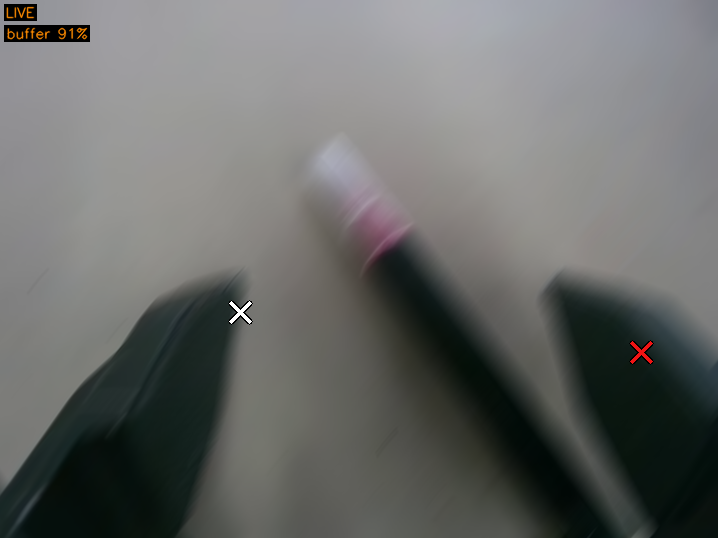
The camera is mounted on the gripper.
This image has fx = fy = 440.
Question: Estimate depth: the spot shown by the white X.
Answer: Maybe 102 millimetres.

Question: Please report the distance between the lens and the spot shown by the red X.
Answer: Roughly 67 millimetres.

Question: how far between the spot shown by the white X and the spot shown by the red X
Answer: Approximately 78 millimetres.

